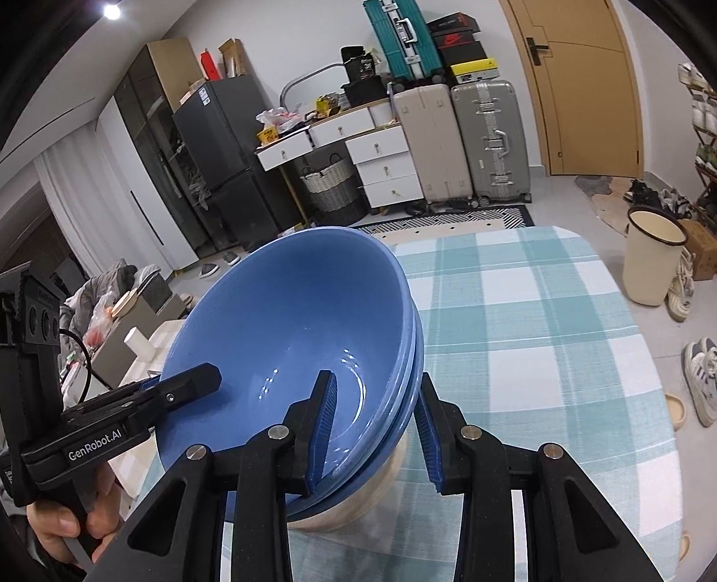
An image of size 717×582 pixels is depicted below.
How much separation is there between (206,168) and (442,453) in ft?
8.976

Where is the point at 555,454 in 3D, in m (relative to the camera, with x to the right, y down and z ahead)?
(0.056, 0.046, 0.054)

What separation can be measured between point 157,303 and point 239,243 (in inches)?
51.03

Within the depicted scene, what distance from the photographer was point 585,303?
30.2cm

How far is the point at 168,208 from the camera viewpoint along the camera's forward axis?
2.670m

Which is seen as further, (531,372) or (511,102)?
(511,102)

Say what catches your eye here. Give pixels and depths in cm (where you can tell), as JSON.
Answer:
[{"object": "plate", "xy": [359, 501]}, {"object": "teal checked table", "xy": [518, 338], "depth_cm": 31.4}, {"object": "cream bin", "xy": [651, 256]}]

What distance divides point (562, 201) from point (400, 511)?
200.3 cm

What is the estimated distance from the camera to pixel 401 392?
97 millimetres

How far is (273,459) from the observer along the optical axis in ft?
0.209

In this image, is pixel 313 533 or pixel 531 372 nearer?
pixel 313 533

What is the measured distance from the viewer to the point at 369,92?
1504 mm

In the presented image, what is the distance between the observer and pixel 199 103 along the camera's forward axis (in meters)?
1.641

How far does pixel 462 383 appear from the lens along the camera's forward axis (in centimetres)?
29.9

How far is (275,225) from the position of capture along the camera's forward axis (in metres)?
2.320

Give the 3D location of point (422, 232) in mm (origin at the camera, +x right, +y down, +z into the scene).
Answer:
(396, -372, 1684)

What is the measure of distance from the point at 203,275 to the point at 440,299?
291.2 centimetres

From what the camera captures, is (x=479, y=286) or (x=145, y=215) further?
(x=145, y=215)
